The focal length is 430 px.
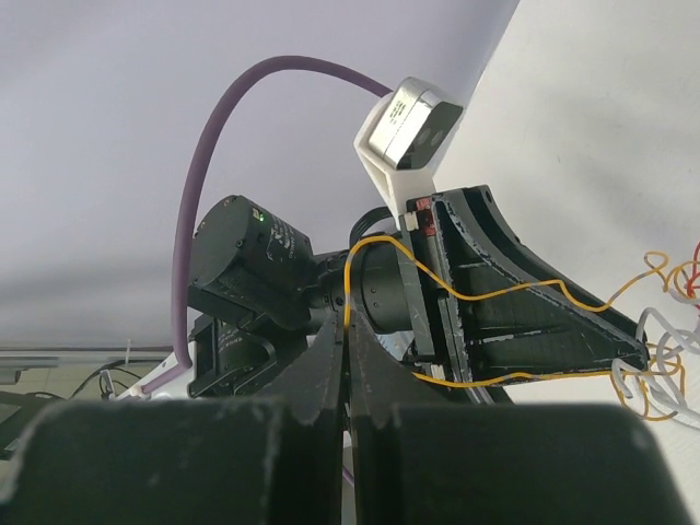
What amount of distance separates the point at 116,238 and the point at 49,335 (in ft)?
0.71

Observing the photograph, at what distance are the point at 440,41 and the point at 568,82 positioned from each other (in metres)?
0.21

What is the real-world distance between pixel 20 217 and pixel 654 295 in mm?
696

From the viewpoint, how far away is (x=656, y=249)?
0.33 metres

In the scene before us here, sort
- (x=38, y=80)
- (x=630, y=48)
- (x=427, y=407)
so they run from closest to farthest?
(x=427, y=407) → (x=630, y=48) → (x=38, y=80)

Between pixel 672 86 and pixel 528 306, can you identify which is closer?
pixel 528 306

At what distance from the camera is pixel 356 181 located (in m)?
0.66

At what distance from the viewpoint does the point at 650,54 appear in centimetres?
34.6

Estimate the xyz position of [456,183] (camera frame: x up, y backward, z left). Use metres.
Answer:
(0.111, -0.553, -0.137)

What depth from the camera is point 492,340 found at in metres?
0.22

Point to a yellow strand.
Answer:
(479,296)

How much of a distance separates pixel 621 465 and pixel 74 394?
2.842 feet

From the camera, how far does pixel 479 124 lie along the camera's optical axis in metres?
0.52

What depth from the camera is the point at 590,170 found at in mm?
383

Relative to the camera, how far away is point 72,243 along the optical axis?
58.2cm

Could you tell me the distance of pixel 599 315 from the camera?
201mm

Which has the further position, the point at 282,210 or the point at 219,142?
the point at 282,210

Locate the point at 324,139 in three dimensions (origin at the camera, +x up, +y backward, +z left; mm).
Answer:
(182, -602, 38)
